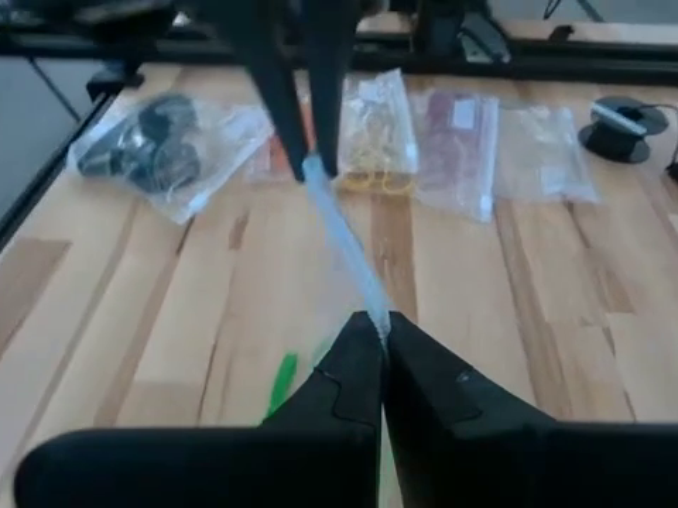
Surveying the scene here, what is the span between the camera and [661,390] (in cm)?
28.4

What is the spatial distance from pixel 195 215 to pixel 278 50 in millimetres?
235

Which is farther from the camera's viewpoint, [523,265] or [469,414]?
[523,265]

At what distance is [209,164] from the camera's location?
40.6 centimetres

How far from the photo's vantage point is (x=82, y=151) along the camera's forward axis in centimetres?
40.8

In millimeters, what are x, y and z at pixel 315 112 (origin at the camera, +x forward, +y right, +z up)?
(177, -9, 55)

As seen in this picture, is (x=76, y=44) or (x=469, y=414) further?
(x=76, y=44)

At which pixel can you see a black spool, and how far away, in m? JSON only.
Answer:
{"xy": [617, 116], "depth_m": 0.437}

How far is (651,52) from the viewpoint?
57.1cm

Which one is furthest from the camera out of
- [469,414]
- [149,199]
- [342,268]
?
[149,199]

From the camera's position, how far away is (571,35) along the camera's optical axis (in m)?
0.637

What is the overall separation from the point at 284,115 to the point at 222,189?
24.4cm

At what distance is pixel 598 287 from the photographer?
33.9 cm

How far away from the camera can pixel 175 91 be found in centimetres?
51.9

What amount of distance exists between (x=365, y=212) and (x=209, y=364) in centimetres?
17.9

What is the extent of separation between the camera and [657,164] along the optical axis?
443mm

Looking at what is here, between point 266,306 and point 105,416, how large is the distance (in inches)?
4.66

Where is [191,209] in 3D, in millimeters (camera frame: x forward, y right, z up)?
(373, -120, 36)
